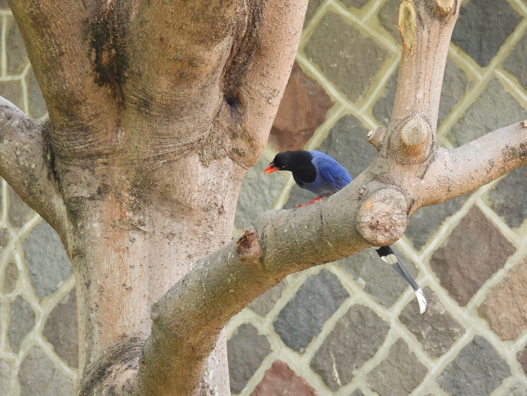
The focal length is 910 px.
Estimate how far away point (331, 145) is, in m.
2.712
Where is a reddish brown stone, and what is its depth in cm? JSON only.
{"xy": [470, 256], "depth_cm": 263.0}
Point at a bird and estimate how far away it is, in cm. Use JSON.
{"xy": [328, 185], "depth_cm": 222.1}
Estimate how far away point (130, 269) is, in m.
1.685
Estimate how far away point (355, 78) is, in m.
2.720
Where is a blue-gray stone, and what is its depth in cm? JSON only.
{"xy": [345, 55], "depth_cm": 272.4}
